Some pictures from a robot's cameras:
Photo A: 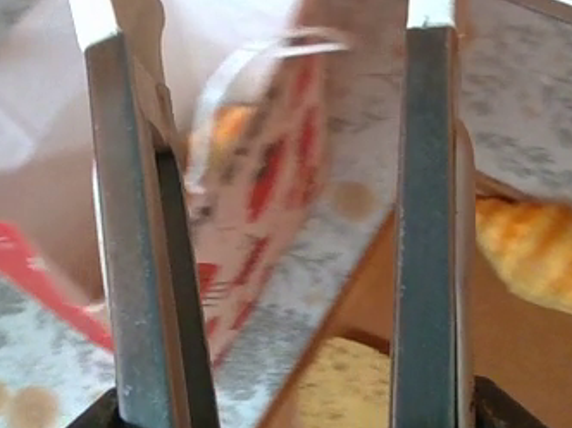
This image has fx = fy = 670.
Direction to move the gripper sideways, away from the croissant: left.
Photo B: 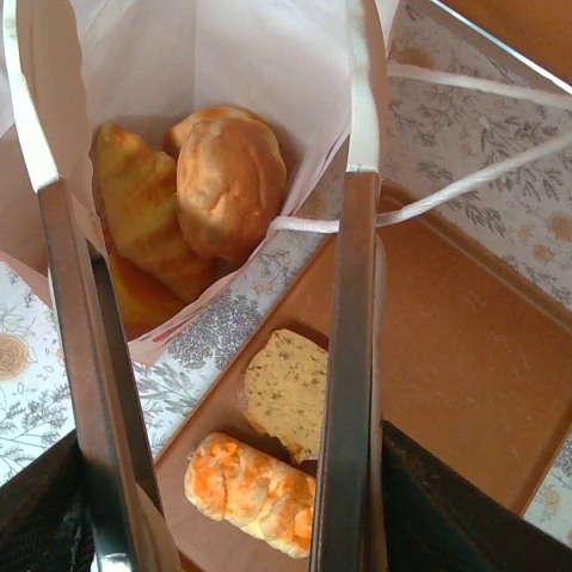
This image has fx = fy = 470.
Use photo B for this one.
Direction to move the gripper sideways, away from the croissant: right.
